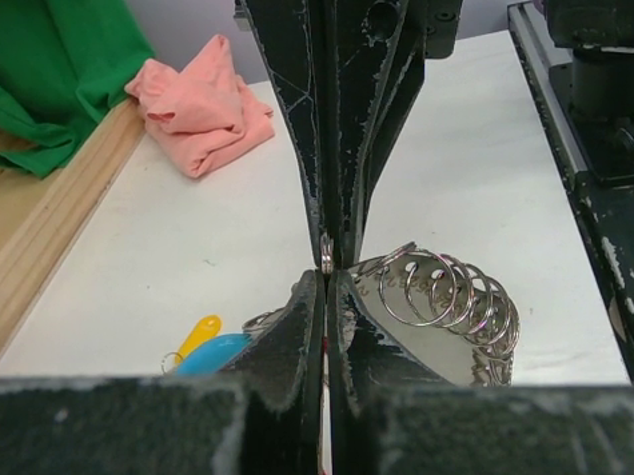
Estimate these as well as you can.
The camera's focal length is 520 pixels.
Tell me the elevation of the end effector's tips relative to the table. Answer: 182 millimeters
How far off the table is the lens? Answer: 287 millimeters
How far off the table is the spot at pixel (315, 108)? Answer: 225 millimeters
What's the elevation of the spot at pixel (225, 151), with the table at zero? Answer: 16 millimeters
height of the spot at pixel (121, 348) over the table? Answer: 0 millimeters
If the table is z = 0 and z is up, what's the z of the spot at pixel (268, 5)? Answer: 253 millimeters
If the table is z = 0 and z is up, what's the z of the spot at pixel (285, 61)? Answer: 238 millimeters
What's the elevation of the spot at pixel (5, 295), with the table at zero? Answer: 32 millimeters
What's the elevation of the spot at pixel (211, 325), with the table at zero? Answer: 0 millimeters
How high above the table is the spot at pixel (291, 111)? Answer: 225 millimeters
